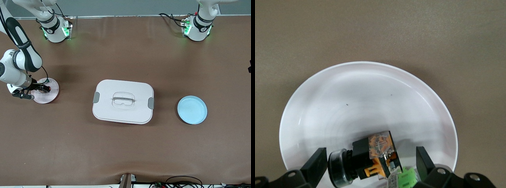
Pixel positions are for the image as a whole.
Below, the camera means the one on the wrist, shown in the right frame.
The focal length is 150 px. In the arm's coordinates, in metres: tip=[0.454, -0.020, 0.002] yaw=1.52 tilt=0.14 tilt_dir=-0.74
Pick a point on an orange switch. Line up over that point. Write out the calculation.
Orange switch: at (368, 156)
Going straight down, the gripper lands at: (371, 149)
Gap right in the image ≈ 0.002 m
Gap up in the image ≈ 0.008 m (measured parallel to the ground, though from here the point appears below the landing spot)
Image right, in the arm's axes = (cos(yaw), sin(yaw)) = (cos(1.52), sin(1.52)) = (0.051, 0.999)
Image up, in the arm's axes = (-sin(yaw), cos(yaw)) = (-0.999, 0.051)
Move = gap right · image right + gap up · image up = 0.002 · (0.051, 0.999) + 0.008 · (-0.999, 0.051) = (-0.008, 0.002) m
Goal = tip + move = (0.454, -0.020) + (-0.008, 0.002) = (0.446, -0.018) m
Distance to move = √((-0.008)² + 0.002²) = 0.008 m
Lined up already (within 0.02 m)? 0.008 < 0.02, so yes
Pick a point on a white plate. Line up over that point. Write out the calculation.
White plate: at (372, 98)
Going straight down, the gripper lands at: (371, 149)
Gap right in the image ≈ 0.001 m
Gap up in the image ≈ 0.055 m
Image right, in the arm's axes = (cos(yaw), sin(yaw)) = (cos(1.52), sin(1.52)) = (0.051, 0.999)
Image up, in the arm's axes = (-sin(yaw), cos(yaw)) = (-0.999, 0.051)
Move = gap right · image right + gap up · image up = 0.001 · (0.051, 0.999) + 0.055 · (-0.999, 0.051) = (-0.055, 0.004) m
Goal = tip + move = (0.454, -0.020) + (-0.055, 0.004) = (0.399, -0.016) m
Distance to move = √((-0.055)² + 0.004²) = 0.055 m
Lined up already (within 0.02 m)? 0.055 ≥ 0.02, so no
